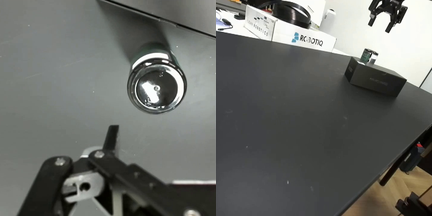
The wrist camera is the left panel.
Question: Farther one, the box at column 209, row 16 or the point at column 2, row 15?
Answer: the point at column 2, row 15

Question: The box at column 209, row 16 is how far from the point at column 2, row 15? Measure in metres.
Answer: 0.277 m

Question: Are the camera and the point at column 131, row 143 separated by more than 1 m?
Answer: no

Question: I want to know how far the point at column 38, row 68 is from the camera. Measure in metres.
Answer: 0.362 m

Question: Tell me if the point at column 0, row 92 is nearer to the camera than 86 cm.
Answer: yes

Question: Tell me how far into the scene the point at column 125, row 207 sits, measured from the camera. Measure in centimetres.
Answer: 10.0 cm

